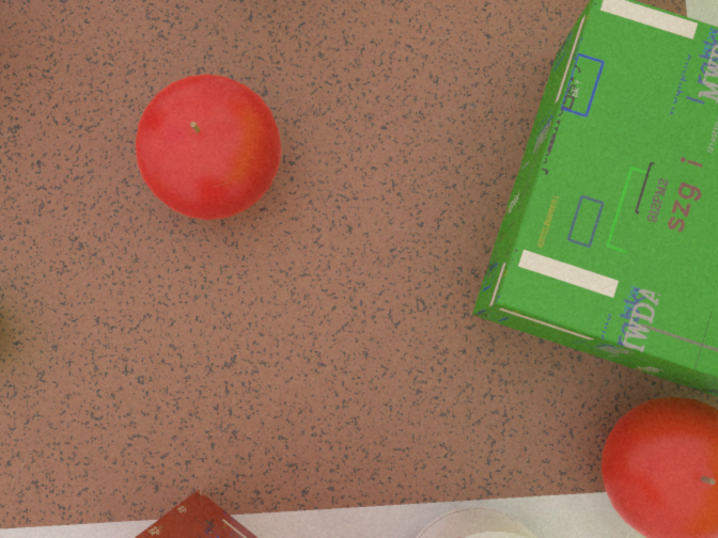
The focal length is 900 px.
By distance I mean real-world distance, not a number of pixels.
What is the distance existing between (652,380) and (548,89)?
0.156 metres

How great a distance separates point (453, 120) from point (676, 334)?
0.539ft

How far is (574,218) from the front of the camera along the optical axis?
38.3cm

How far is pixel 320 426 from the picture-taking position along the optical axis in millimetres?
454

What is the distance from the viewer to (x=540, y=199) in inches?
15.10

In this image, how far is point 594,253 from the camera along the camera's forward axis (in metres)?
0.381

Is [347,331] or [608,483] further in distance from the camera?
[347,331]

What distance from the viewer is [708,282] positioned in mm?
380

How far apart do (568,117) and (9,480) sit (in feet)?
1.061

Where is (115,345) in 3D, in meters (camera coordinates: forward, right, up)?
(0.459, -0.124, -0.039)

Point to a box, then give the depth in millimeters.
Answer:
[674, 208], 383 millimeters

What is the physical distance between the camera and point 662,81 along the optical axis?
1.277 feet

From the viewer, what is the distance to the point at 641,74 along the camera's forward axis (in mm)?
390

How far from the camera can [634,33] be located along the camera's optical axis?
1.285 feet

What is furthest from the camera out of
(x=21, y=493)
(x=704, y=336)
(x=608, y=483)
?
(x=21, y=493)

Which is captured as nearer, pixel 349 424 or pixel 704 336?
pixel 704 336

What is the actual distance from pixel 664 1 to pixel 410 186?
0.550 feet

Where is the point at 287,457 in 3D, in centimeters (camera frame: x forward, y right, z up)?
(45.3, -3.6, -9.5)
